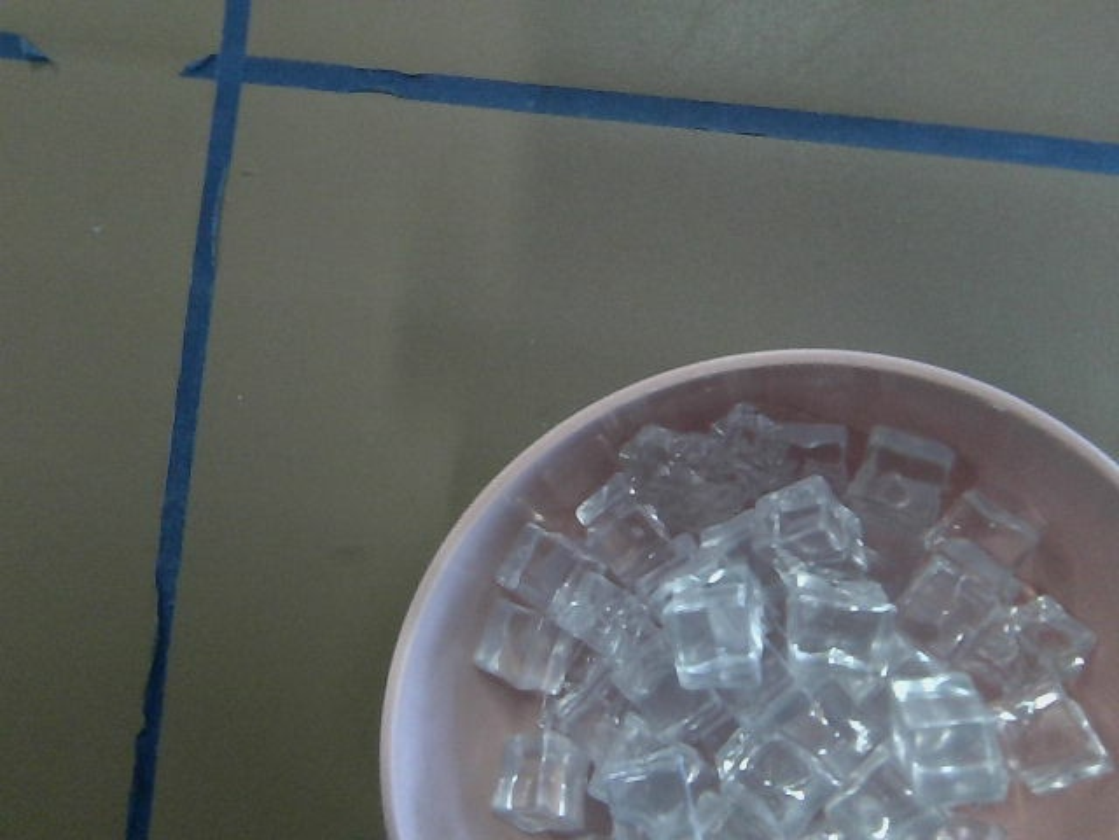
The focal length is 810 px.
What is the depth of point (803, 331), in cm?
28.0
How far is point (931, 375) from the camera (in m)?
0.181
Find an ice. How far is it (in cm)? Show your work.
Pixel: (542, 783)
Edges: (499, 777), (584, 785)
Size in pixels = √((584 − 499)² + (785 − 777)²) = 85 px
Physical size ≈ 2.7 cm
Depth = focal length × physical size / size in pixels = 810 × 2.7 / 85 = 25.7 cm
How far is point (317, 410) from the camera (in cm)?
30.2
